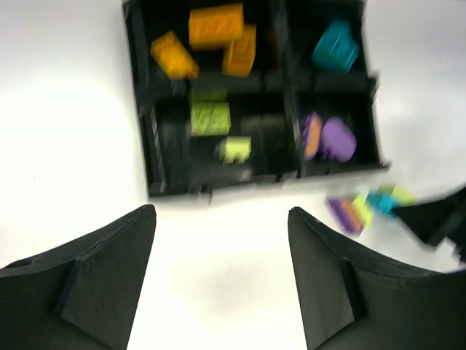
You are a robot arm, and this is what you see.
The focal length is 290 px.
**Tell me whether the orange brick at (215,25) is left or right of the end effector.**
left

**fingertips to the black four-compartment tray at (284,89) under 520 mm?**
yes

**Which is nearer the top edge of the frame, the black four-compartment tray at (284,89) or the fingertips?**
the black four-compartment tray at (284,89)

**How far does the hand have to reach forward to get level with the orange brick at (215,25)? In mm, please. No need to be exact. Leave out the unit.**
280

